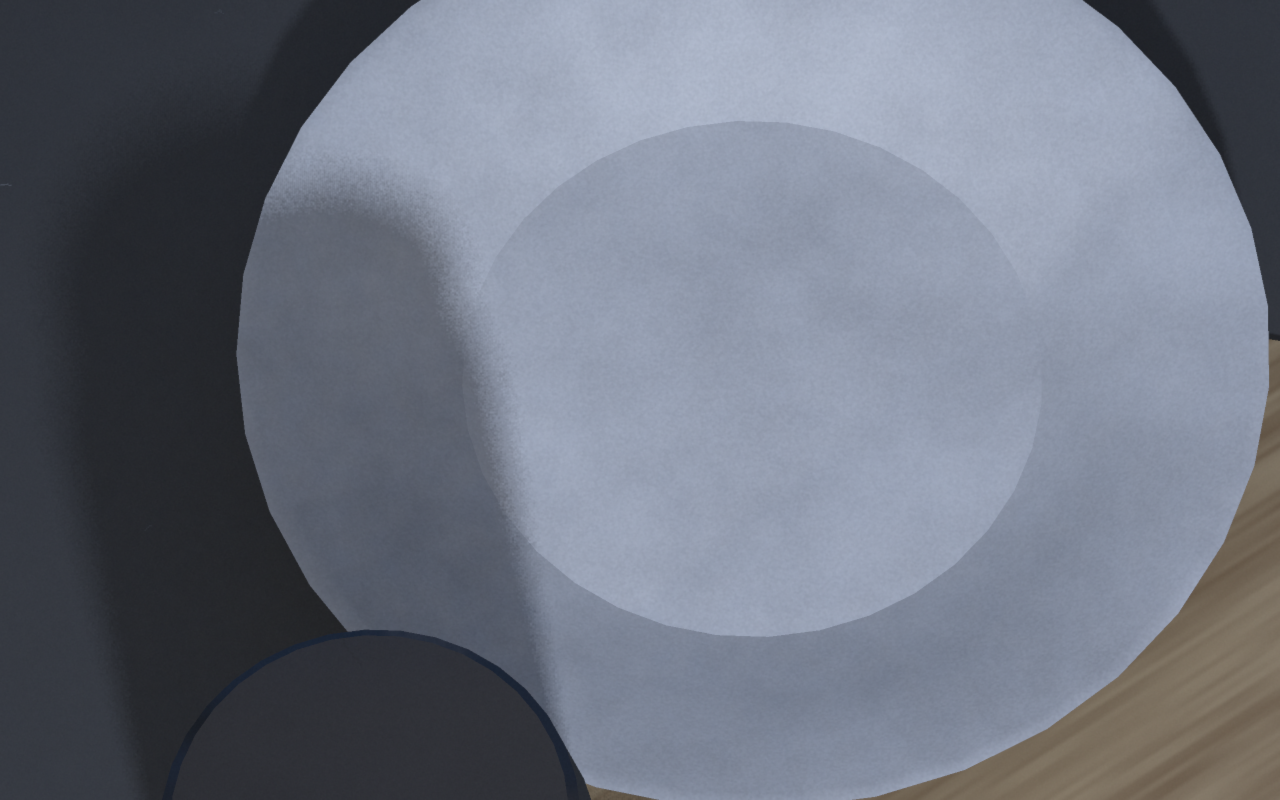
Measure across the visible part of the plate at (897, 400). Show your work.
Real size ≈ 20.3 cm
Opposite edges: (242, 400), (1265, 400)
Size in pixels = 1265 - 242 = 1023 px
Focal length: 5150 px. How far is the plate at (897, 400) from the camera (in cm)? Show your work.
Distance = focal length × real size / size in pixels = 5150 × 20.3 / 1023 = 102.2 cm
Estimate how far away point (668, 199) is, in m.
1.061
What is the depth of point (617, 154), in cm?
106.6
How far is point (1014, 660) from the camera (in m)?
1.001
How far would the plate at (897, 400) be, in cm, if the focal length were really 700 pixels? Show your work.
Distance = focal length × real size / size in pixels = 700 × 20.3 / 1023 = 13.9 cm
